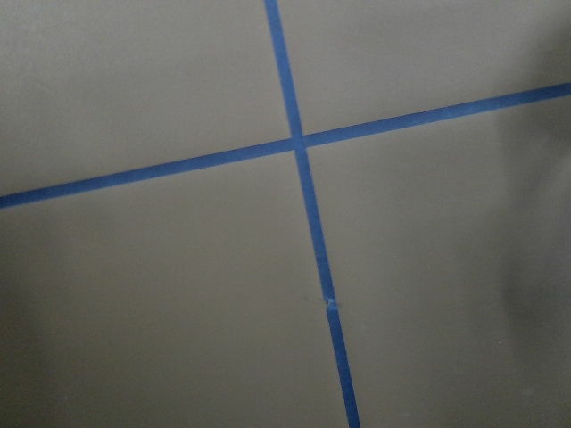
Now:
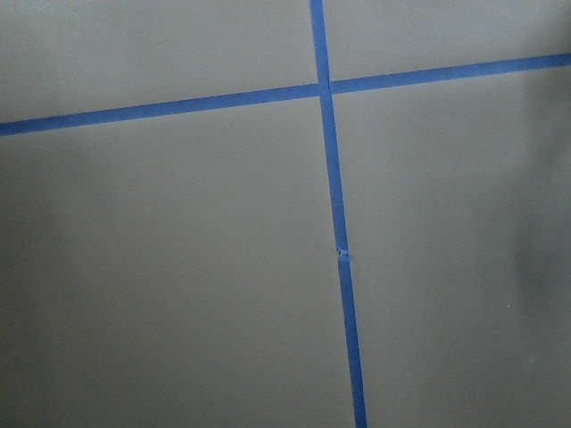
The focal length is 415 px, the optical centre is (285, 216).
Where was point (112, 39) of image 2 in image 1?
[103, 41]
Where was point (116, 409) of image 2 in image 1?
out of view
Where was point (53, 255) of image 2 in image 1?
[50, 276]
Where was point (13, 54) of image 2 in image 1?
out of view
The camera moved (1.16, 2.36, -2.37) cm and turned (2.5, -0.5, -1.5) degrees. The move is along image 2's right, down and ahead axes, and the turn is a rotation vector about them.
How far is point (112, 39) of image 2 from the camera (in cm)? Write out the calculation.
Same point in image 1: (103, 41)
Lens distortion: small
With the camera's turn undone = (103, 41) rotated by (-2.5, 0.5, 1.5) degrees = (115, 58)
Shift in y = 58 − 39 = 19 px
Pixels from centre = 58 − 216 = -158 px
Depth = (focal length × move down − pixels from centre × move ahead) / shift = (415 × 2.36 − (-158) × (-2.37)) / 19 = (979.4 − 374.46) / 19 = 604.94 / 19 = 31.8 cm
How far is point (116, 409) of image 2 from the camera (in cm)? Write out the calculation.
Same point in image 1: out of view, so can't triangulate
Estimated depth ≈ 36.0 cm
